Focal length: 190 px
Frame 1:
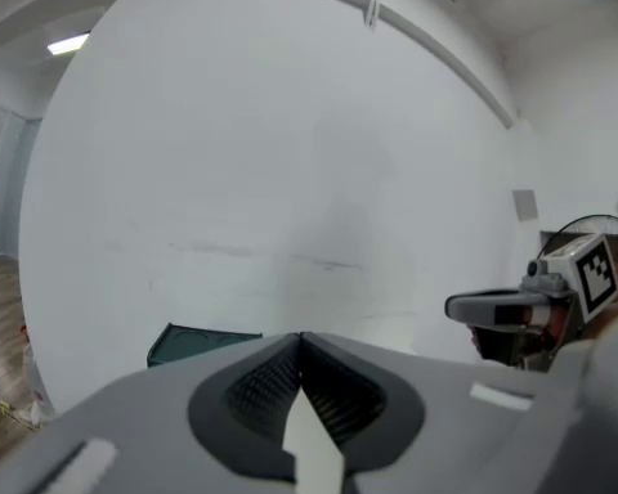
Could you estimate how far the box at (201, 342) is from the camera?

approximately 14.7 inches

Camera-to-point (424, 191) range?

approximately 23.8 inches

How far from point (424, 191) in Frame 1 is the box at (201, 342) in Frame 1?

approximately 30.8 inches

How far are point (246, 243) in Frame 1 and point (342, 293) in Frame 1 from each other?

approximately 11.6 inches

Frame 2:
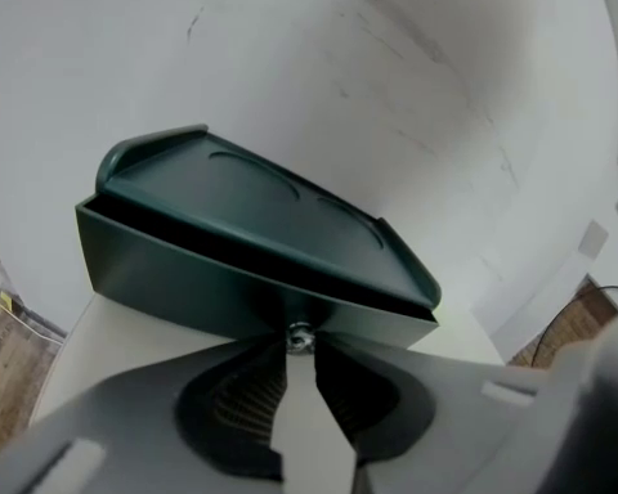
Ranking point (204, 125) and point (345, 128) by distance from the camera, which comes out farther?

point (345, 128)

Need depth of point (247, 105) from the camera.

approximately 6.1 inches

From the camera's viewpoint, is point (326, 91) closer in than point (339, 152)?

yep

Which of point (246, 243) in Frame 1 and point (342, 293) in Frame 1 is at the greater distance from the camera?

point (342, 293) in Frame 1

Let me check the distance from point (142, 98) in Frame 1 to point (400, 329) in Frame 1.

approximately 40.7 inches

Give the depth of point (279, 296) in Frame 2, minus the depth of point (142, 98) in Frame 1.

-8.2 inches

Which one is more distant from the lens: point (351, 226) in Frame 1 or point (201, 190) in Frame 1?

point (351, 226) in Frame 1

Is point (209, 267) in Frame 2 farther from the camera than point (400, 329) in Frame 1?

nope

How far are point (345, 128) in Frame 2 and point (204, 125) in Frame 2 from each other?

approximately 5.6 inches

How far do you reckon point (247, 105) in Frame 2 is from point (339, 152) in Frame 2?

approximately 4.2 inches

